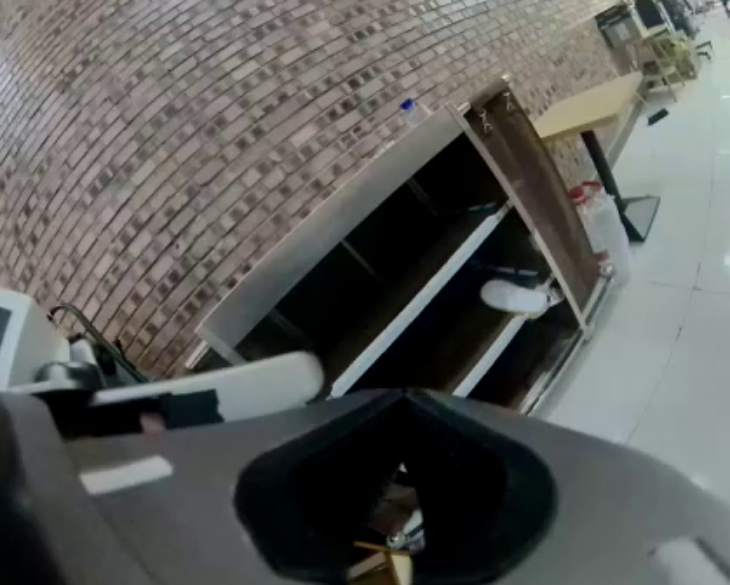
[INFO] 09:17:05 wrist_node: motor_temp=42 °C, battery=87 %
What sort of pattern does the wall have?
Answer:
The wall has a brick pattern in mixed light and darker brownish tones.
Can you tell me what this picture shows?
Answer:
A tilted view from a gripper's camera shows a dark, open shelving unit with a white object on one shelf, standing against a brick-patterned wall beside a shiny pale floor.
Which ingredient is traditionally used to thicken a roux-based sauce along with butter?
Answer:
Flour
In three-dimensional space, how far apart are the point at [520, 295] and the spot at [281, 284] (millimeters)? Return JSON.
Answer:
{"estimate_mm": 681}
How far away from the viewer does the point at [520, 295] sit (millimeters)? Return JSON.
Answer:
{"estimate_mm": 733}
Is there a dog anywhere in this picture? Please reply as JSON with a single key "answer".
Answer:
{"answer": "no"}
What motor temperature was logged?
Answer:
The logged motor temperature was 42 °C.
